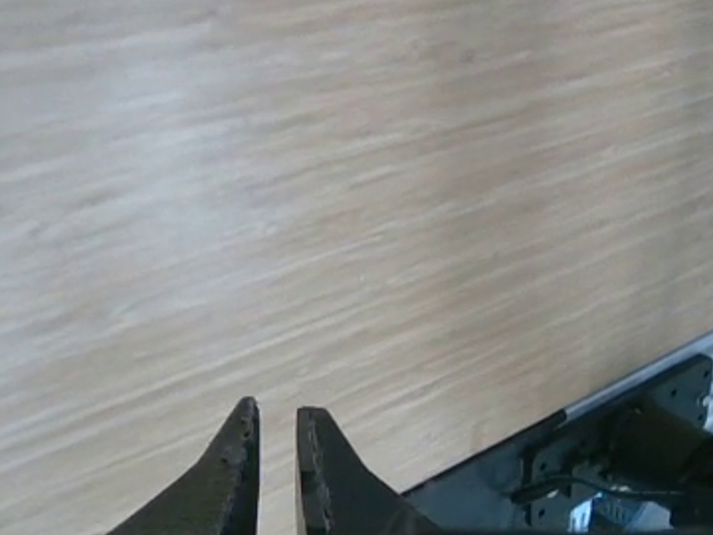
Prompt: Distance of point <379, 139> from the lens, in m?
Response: It's roughly 0.388 m from the lens.

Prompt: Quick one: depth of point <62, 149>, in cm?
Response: That's 29.9 cm.

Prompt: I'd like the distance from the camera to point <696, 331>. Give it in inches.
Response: Roughly 24.3 in from the viewpoint.

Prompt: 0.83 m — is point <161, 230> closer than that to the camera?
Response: yes

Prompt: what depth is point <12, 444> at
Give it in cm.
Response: It's 31.6 cm away.

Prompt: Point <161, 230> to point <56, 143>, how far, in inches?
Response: ~2.3 in

